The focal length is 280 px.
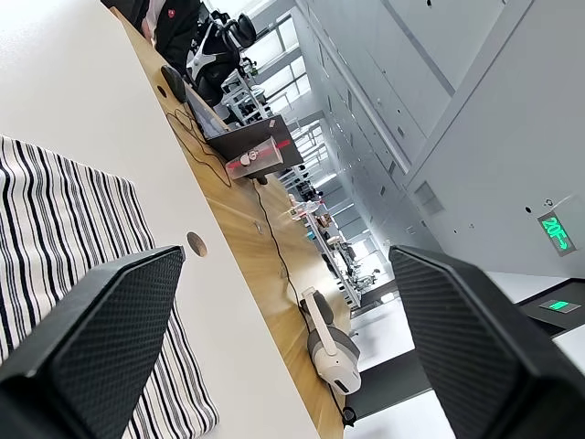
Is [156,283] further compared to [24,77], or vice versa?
[24,77]

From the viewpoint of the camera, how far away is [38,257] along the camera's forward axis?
0.723 feet

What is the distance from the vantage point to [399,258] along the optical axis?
0.09 metres

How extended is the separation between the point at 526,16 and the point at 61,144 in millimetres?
2360

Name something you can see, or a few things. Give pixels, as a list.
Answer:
- wooden desk (266, 229)

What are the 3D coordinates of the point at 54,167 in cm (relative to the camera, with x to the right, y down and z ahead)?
(-23.3, -6.8, 27.4)

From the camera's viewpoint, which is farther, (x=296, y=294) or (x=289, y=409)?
(x=296, y=294)

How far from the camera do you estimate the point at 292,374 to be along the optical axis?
536 millimetres

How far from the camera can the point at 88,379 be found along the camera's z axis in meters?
0.06

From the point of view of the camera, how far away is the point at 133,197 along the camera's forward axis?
36.1cm

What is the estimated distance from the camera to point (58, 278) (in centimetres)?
22.6

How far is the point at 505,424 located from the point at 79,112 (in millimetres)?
487

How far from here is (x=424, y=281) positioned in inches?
3.10

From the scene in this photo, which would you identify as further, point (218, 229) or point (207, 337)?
point (218, 229)

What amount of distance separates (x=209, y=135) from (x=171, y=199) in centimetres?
45.3

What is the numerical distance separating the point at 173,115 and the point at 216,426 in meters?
0.66

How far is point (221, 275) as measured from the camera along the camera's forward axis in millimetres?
479

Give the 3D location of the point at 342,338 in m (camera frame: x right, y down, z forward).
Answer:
(0.126, 0.249, 0.675)
